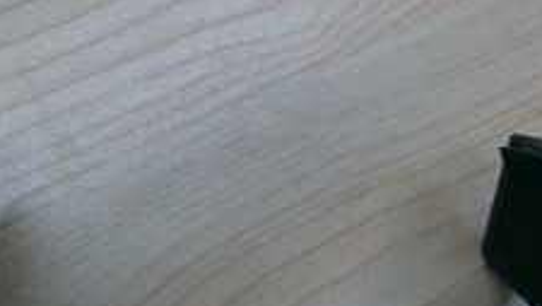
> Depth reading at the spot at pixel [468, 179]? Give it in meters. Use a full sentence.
Judging by eye, the spot at pixel [468, 179] is 0.109 meters from the camera.
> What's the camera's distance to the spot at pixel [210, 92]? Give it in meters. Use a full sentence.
Looking through the camera, the spot at pixel [210, 92] is about 0.108 meters away.
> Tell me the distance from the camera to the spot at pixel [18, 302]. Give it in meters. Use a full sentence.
From the lens, the spot at pixel [18, 302] is about 0.086 meters away.
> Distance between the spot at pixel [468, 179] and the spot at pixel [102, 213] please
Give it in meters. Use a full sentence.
The 3D distance between the spot at pixel [468, 179] and the spot at pixel [102, 213] comes to 0.072 meters.
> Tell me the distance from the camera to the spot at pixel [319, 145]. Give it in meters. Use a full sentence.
The camera is separated from the spot at pixel [319, 145] by 0.107 meters.
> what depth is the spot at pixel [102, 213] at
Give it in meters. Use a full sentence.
Measured from the camera, the spot at pixel [102, 213] is 0.095 meters away.
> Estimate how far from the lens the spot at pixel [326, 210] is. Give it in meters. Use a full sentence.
From the viewpoint of this photo, the spot at pixel [326, 210] is 0.102 meters away.
